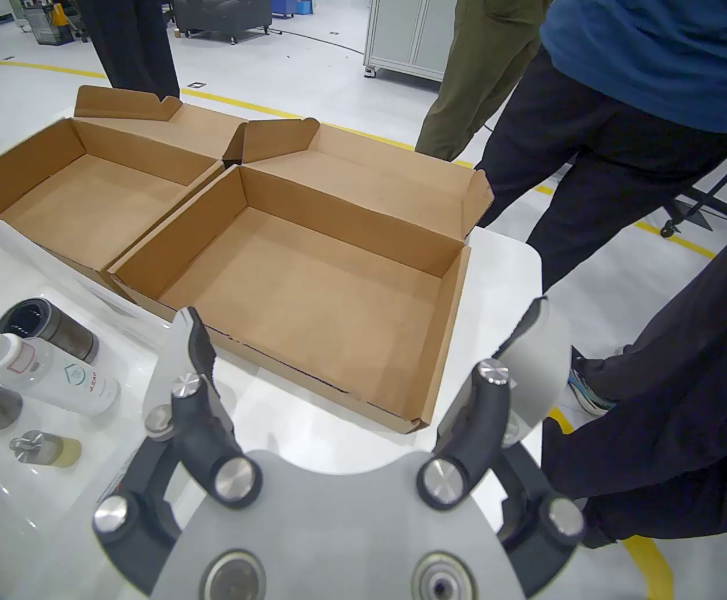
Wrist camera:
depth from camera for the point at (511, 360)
Maybe 0.088 meters.

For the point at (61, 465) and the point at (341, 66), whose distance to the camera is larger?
My answer is the point at (341, 66).

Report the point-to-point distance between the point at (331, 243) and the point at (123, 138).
About 0.363 meters.

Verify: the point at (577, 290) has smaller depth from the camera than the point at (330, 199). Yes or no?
no

